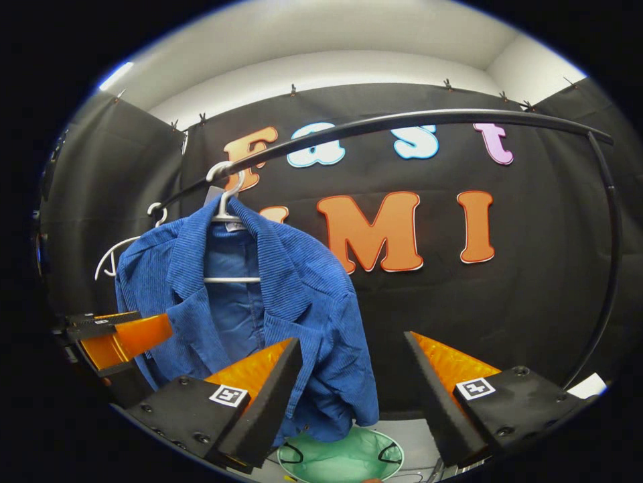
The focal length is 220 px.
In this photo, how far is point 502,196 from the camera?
63.4cm

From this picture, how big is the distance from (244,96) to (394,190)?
95.8 centimetres

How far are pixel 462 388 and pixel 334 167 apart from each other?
785mm

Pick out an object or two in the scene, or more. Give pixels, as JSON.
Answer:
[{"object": "green hamper", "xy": [340, 457]}]

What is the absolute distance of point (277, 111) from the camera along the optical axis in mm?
790

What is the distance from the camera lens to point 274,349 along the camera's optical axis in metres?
0.122

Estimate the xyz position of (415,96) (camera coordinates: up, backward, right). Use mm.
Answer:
(758, -702, 401)

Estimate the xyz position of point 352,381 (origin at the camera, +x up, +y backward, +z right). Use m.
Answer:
(-0.247, -0.268, 0.042)

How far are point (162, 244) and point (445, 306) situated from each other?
2.802 feet

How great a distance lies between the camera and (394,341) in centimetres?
71.2

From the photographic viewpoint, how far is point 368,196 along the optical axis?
28.41 inches

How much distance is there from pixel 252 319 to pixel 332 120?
839 millimetres

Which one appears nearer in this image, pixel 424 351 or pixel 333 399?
pixel 424 351

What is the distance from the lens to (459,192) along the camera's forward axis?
0.669 m

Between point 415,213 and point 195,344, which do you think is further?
point 415,213

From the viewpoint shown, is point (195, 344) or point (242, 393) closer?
point (242, 393)

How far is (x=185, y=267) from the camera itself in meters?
0.240

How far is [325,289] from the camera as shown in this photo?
0.288 meters
